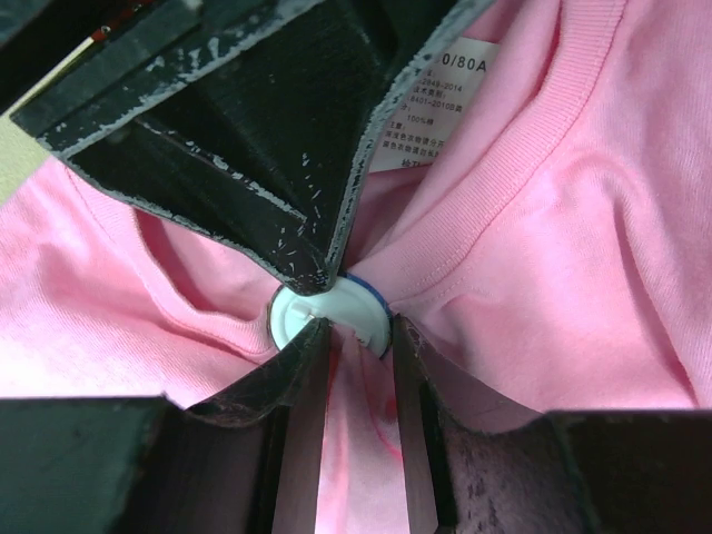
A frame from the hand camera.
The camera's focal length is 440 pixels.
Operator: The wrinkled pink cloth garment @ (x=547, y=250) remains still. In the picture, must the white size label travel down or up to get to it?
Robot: down
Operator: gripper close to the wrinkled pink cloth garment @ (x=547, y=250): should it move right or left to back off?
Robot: left
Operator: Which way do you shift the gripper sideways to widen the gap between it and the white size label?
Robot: left
